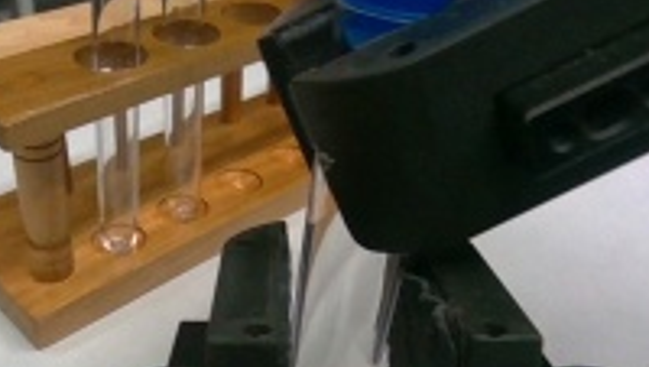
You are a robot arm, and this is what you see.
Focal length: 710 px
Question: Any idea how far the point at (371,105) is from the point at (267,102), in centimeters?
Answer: 27.9 cm

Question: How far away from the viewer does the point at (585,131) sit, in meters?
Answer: 0.076 m

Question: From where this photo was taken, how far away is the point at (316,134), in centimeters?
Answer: 8.1 cm

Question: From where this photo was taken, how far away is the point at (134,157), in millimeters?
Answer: 234 mm

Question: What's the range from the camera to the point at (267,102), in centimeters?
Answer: 34.9 cm

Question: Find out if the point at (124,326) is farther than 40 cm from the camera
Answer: no

